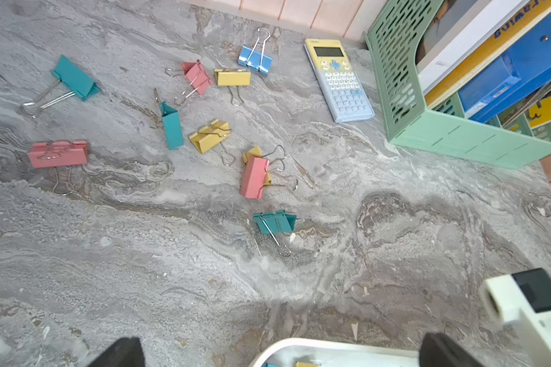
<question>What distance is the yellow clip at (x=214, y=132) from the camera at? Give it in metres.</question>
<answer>0.385m.</answer>
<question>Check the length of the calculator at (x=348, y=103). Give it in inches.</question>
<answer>6.3in.</answer>
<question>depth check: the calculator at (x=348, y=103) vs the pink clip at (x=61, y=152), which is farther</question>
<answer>The calculator.</answer>
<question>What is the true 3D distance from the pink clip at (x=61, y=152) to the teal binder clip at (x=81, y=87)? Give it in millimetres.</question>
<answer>92mm.</answer>
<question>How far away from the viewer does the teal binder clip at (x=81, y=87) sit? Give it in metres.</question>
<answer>0.363m.</answer>
